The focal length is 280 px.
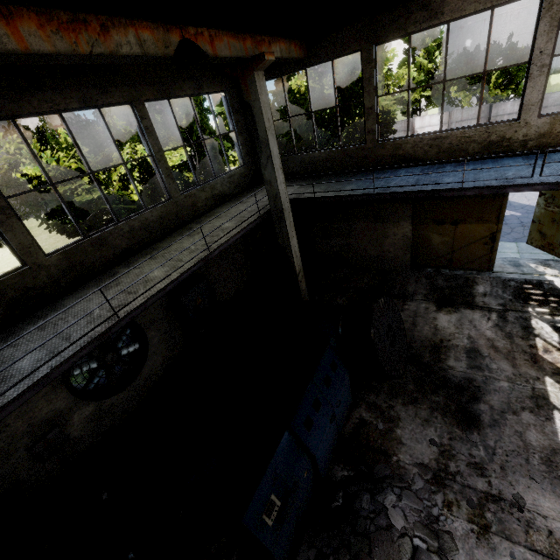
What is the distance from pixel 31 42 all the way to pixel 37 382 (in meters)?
4.45

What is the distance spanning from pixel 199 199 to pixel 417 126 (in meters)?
25.6

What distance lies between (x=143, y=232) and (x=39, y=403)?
4.69 metres

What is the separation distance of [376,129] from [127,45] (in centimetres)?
762

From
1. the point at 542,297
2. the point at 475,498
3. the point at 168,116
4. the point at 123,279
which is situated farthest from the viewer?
the point at 168,116

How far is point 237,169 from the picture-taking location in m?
11.2

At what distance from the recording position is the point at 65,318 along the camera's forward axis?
18.1 feet

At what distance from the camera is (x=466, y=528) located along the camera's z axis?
15.6ft

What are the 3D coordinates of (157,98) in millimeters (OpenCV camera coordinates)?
(-3508, -5218, 8047)

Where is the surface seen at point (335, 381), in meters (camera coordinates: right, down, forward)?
(1.24, 2.27, 6.25)

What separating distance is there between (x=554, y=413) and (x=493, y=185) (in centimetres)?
516

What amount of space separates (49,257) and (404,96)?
3182 centimetres

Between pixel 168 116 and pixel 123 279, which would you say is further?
pixel 168 116

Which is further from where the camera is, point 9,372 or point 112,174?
point 112,174

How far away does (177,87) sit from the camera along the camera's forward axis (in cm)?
848

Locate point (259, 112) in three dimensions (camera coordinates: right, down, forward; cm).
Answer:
(-54, -440, 735)

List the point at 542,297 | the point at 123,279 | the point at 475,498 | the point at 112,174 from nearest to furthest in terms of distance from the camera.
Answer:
the point at 475,498 < the point at 123,279 < the point at 542,297 < the point at 112,174

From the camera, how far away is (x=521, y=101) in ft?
24.3

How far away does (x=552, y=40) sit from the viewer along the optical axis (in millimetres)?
6594

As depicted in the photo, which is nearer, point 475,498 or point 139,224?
point 475,498

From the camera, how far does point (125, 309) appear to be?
5.33 metres

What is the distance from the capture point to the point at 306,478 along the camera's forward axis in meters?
5.24

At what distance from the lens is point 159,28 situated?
4695 mm
